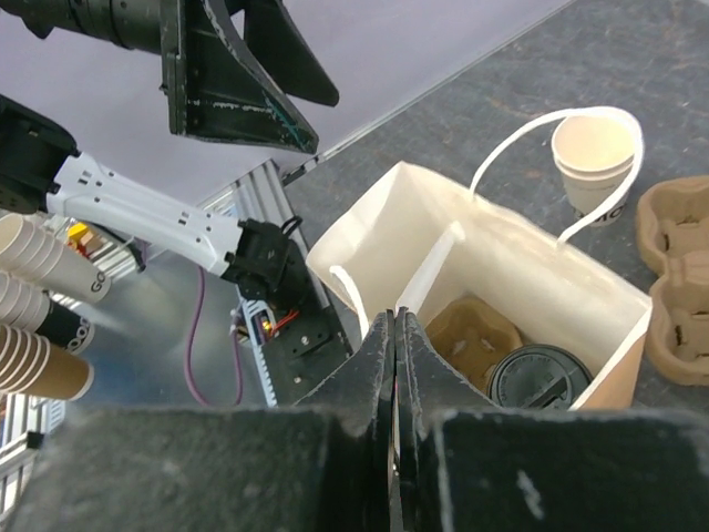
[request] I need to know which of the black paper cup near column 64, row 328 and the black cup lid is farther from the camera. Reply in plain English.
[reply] That would be the black paper cup.
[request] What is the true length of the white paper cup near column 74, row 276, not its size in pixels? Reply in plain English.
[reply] 98 mm.
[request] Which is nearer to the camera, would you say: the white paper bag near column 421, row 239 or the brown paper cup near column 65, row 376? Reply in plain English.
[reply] The white paper bag is closer to the camera.
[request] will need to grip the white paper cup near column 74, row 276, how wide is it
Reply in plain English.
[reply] That'd be about 64 mm.
